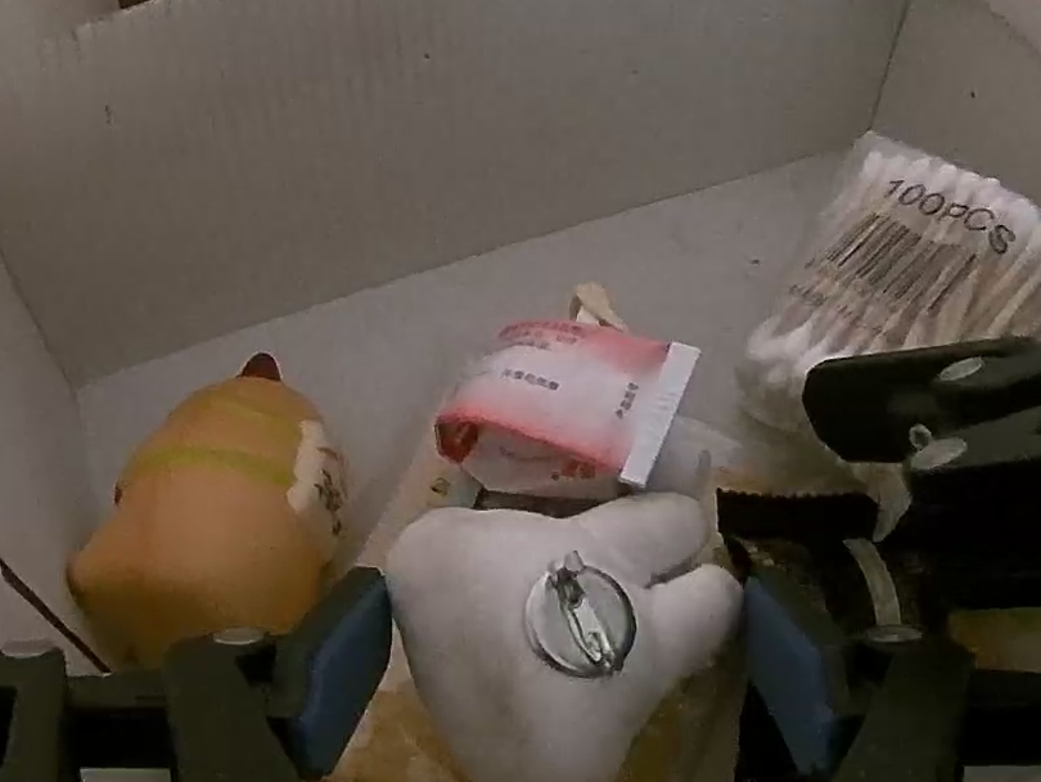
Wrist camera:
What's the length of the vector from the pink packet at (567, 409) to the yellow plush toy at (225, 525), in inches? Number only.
2.7
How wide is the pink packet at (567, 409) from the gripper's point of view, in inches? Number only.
1.5
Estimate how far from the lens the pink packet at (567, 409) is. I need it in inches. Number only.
6.7
